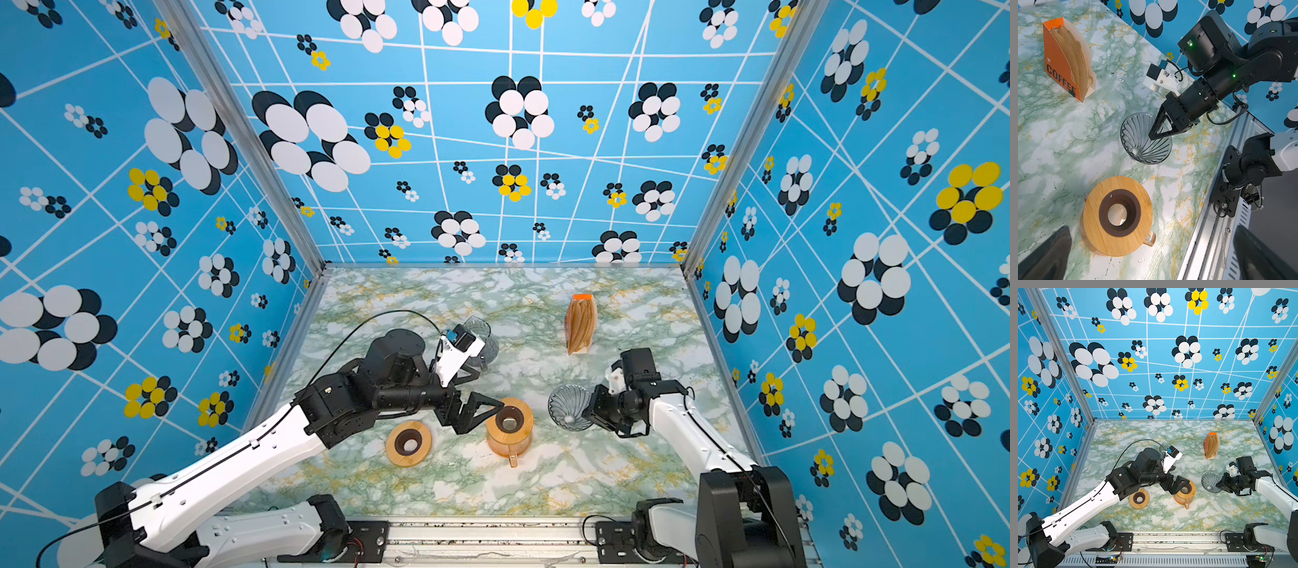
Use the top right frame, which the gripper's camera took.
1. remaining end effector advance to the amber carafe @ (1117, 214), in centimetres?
11.3 cm
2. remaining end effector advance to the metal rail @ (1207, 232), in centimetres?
18.5 cm
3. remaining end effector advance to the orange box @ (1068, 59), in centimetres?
32.1 cm
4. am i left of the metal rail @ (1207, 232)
yep
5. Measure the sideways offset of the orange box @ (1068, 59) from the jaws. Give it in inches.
6.7 in left
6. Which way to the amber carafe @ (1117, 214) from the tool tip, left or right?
left
